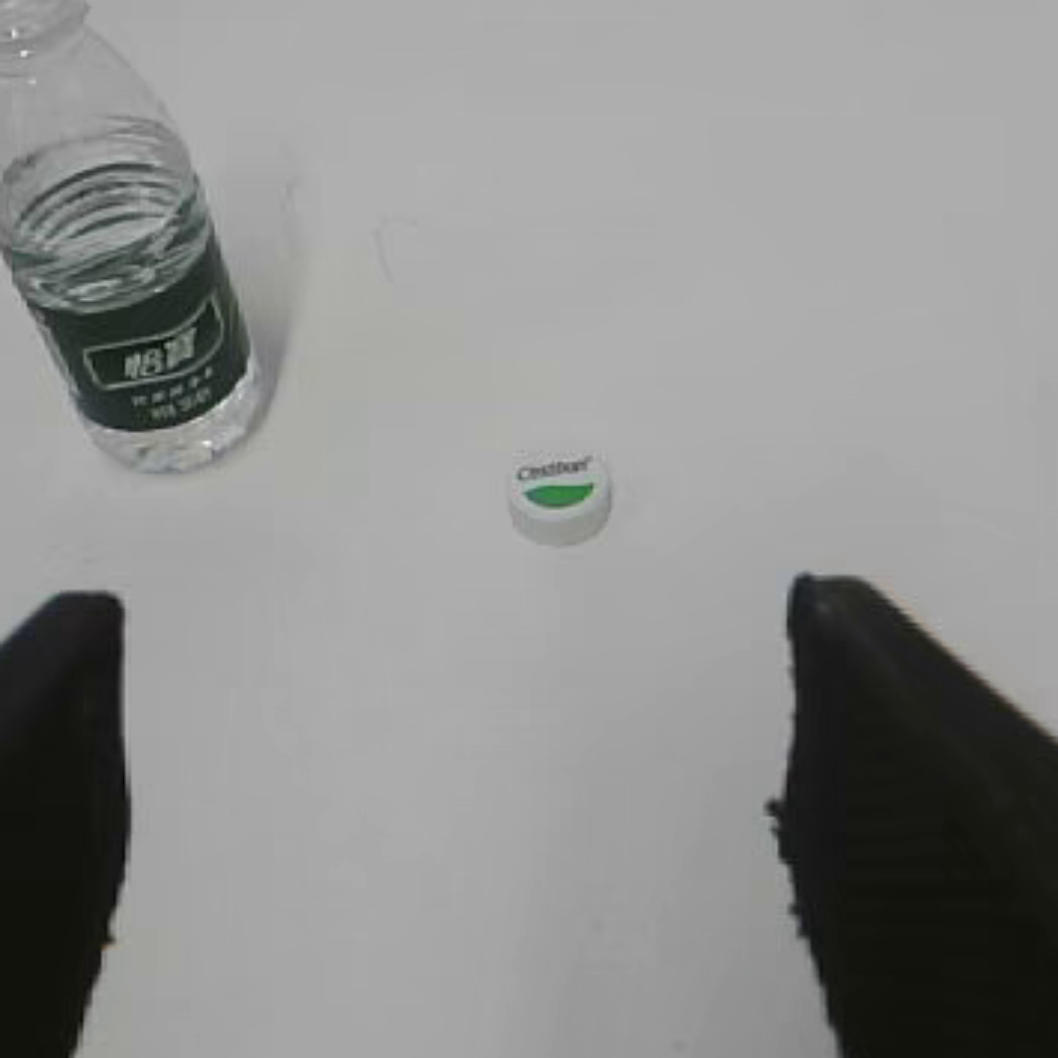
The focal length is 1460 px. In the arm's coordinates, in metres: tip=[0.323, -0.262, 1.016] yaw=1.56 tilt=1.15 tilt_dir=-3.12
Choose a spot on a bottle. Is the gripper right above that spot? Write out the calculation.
Bottle: at (102, 210)
Going straight down, the gripper lands: below the picture
Error right in the picture ~ -0.101 m
Error up in the picture ~ 0.239 m
Picture right, in the arm's axes = (cos(yaw), sin(yaw)) = (cos(1.56), sin(1.56)) = (0.011, 1.000)
Picture up, in the arm's axes = (-sin(yaw), cos(yaw)) = (-1.000, 0.011)
Move = error right * picture right + error up * picture up = -0.101 * (0.011, 1.000) + 0.239 * (-1.000, 0.011) = (-0.240, -0.098) m
Goal = tip + move = (0.323, -0.262) + (-0.240, -0.098) = (0.083, -0.360) m
Distance to move = sqrt((-0.240)**2 + (-0.098)**2) = 0.259 m
Lined up (within 0.02 m)? 0.259 >= 0.02, so no
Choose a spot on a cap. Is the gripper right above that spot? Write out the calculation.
Cap: at (561, 496)
Going straight down, the gripper lands: below the picture
Error right in the picture ~ 0.020 m
Error up in the picture ~ 0.202 m
Picture right, in the arm's axes = (cos(yaw), sin(yaw)) = (cos(1.56), sin(1.56)) = (0.011, 1.000)
Picture up, in the arm's axes = (-sin(yaw), cos(yaw)) = (-1.000, 0.011)
Move = error right * picture right + error up * picture up = 0.020 * (0.011, 1.000) + 0.202 * (-1.000, 0.011) = (-0.202, 0.022) m
Goal = tip + move = (0.323, -0.262) + (-0.202, 0.022) = (0.121, -0.240) m
Distance to move = sqrt((-0.202)**2 + 0.022**2) = 0.203 m
Lined up (within 0.02 m)? 0.203 >= 0.02, so no
